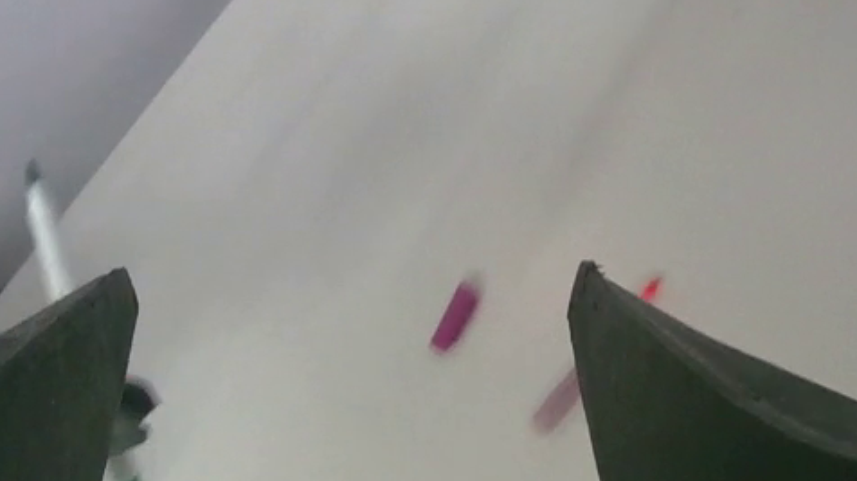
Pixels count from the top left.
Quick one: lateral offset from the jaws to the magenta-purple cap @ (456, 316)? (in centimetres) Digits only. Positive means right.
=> +5.9
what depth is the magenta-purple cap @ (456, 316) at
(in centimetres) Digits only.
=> 45.8
